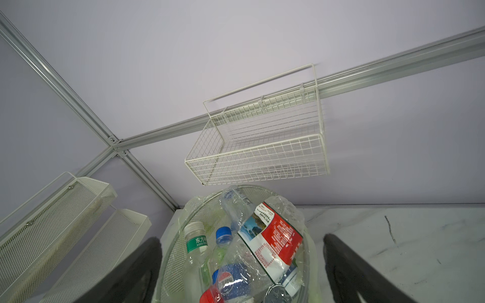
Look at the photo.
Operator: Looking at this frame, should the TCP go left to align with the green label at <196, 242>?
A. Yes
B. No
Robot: A
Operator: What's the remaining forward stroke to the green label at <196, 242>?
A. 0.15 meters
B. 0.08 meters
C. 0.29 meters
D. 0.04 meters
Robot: A
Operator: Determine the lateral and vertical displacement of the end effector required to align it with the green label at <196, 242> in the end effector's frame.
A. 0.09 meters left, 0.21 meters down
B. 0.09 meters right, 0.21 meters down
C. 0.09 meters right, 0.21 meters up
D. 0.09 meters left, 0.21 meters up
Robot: A
